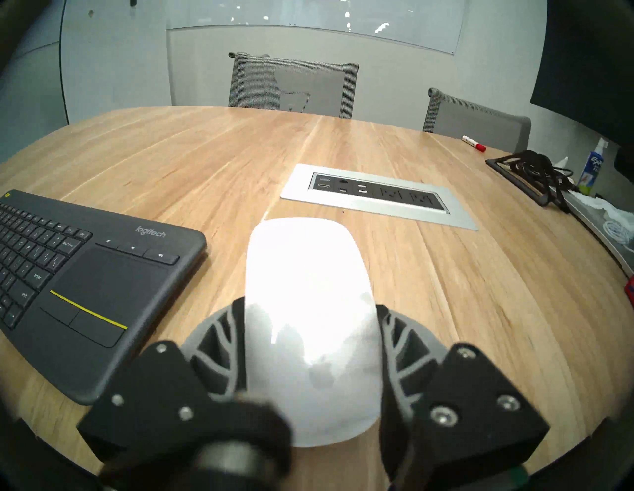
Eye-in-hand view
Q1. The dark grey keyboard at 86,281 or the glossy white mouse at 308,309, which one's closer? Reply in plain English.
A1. Looking at the glossy white mouse at 308,309 and the dark grey keyboard at 86,281, the camera sits closer to the glossy white mouse.

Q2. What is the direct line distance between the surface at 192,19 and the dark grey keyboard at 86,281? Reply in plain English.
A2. The distance separating the surface at 192,19 and the dark grey keyboard at 86,281 is roughly 118.6 inches.

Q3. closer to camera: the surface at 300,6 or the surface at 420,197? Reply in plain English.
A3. In the comparison between the surface at 300,6 and the surface at 420,197, the closer to the camera is the surface at 420,197.

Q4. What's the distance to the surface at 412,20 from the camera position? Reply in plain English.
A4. The surface at 412,20 appears at a camera distance of 69.4 inches.

